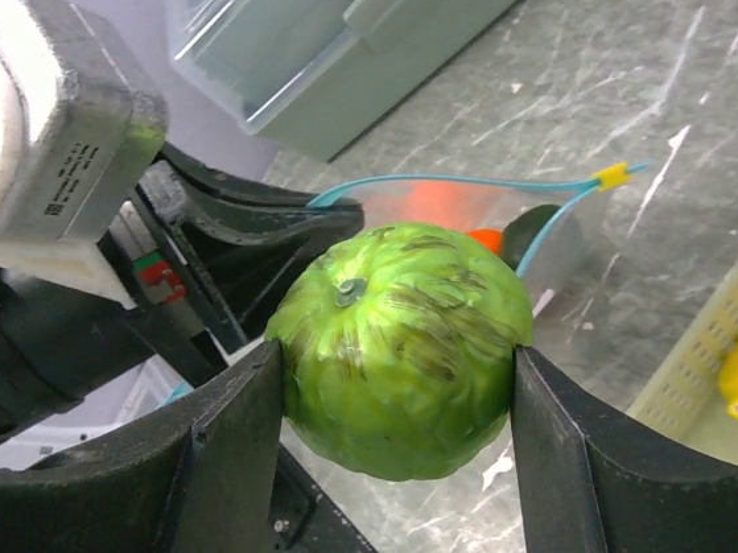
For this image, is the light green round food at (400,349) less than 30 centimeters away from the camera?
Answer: yes
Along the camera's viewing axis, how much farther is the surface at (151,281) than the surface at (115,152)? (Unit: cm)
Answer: 4.4 centimeters
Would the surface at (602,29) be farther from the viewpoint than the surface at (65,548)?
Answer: yes
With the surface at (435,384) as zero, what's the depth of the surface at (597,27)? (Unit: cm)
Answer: 38.7 centimeters
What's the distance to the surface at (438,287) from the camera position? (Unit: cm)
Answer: 13.5 centimeters
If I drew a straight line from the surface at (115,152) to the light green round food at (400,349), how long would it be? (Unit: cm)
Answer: 7.4 centimeters
